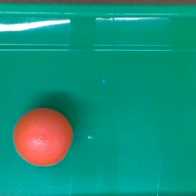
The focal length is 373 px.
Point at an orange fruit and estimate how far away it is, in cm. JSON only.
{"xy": [43, 136], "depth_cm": 43.8}
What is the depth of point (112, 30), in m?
0.421
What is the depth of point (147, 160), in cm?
51.2
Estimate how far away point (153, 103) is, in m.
0.505
